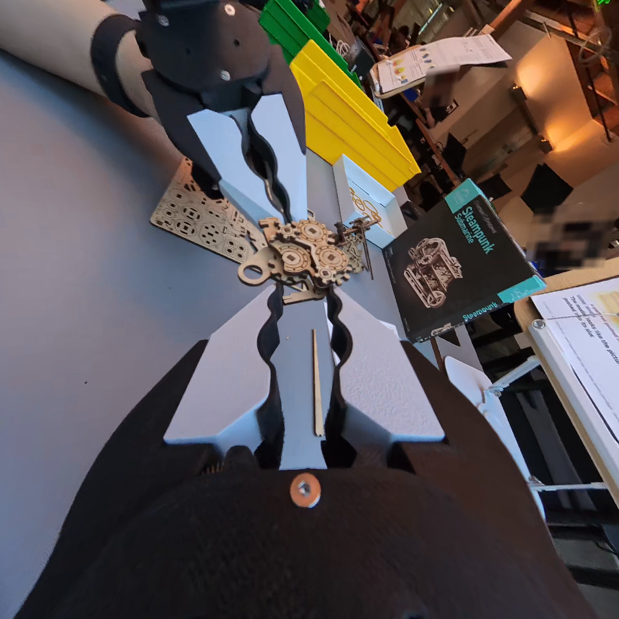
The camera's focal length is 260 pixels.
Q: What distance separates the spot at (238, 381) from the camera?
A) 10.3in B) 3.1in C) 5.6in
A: B) 3.1in
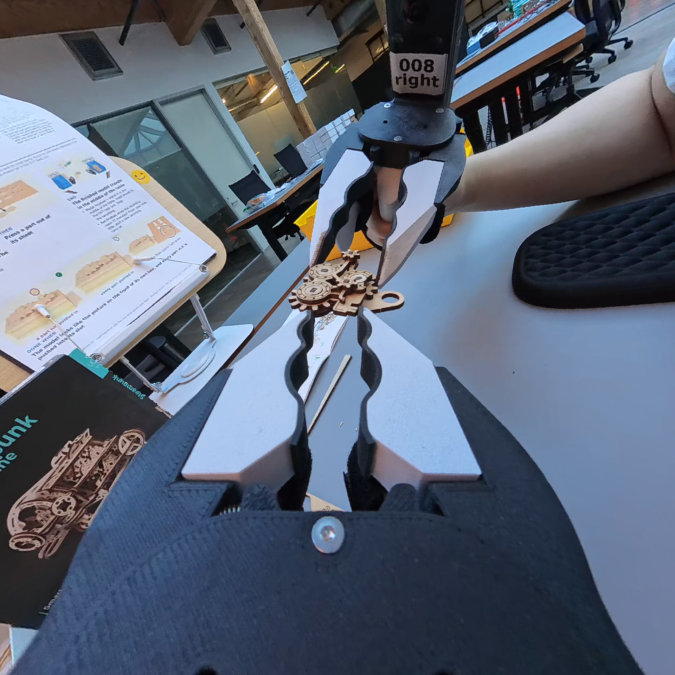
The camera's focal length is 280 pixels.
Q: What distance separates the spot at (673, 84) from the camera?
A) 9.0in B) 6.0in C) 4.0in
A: A) 9.0in
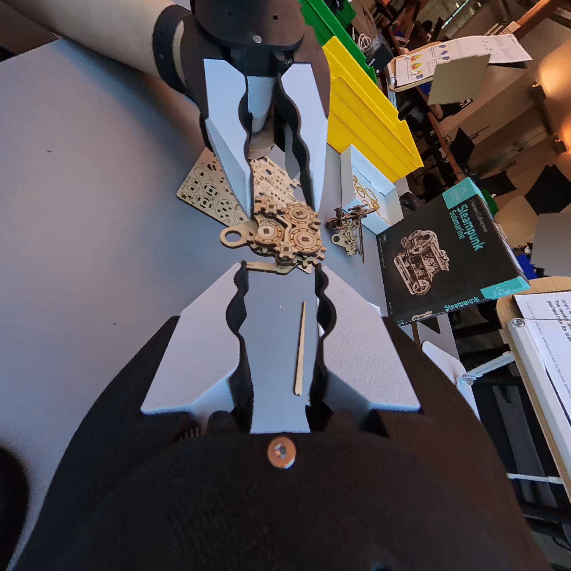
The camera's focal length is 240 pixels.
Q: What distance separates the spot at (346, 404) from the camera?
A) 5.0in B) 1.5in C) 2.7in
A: C) 2.7in
